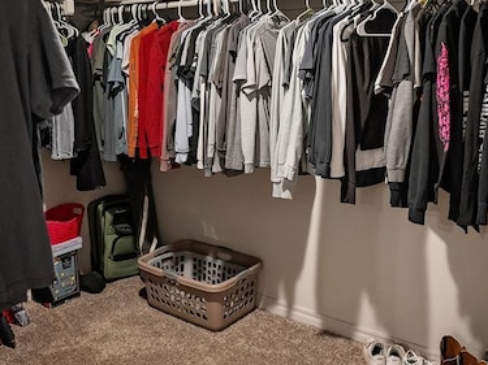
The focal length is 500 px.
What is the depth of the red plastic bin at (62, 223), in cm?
307.6
